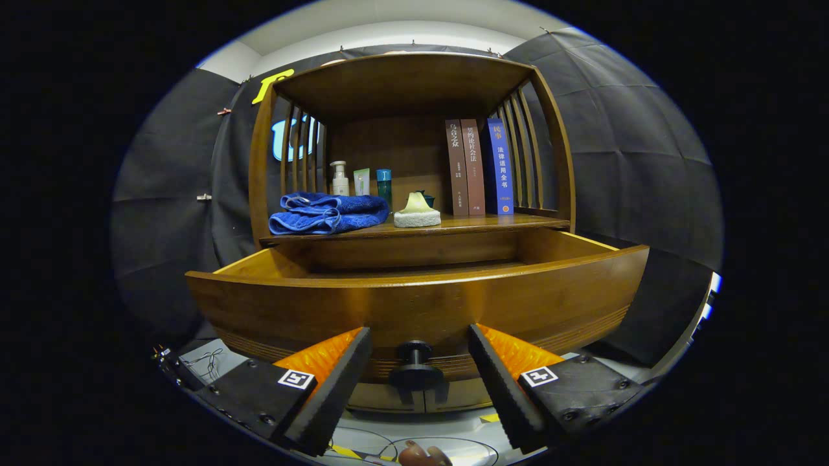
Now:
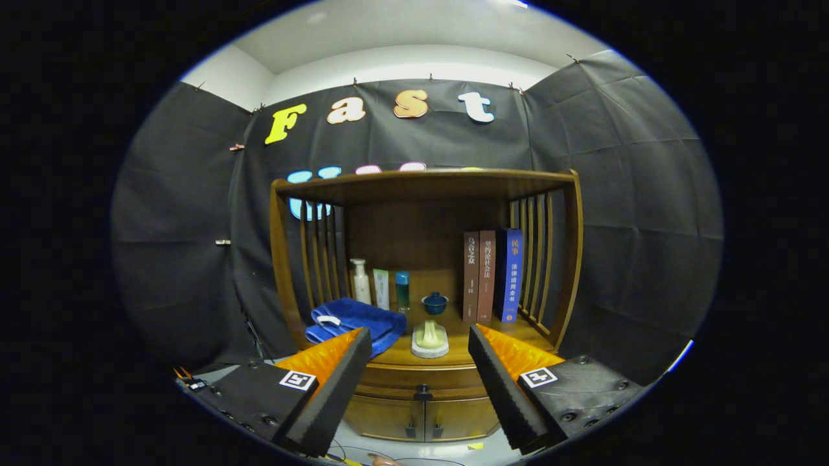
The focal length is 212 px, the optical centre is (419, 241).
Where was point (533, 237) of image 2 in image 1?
[516, 136]
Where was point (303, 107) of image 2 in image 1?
[290, 71]
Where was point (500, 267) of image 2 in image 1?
[487, 152]
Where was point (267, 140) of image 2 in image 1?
[254, 100]
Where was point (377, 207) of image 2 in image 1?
[359, 123]
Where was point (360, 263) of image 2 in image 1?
[340, 163]
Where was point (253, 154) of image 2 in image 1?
[239, 115]
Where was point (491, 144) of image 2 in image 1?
hidden
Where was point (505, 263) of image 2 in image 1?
[490, 147]
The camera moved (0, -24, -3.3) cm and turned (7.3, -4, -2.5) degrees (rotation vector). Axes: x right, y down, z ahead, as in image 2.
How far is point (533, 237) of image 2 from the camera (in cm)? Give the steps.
Match in image 1: (516, 136)
Lens distortion: too large to triangulate
Depth by eye ≈ 47.8 cm
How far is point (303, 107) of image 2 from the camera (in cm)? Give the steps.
Match in image 1: (290, 71)
Lens distortion: too large to triangulate
Depth by eye ≈ 91.1 cm
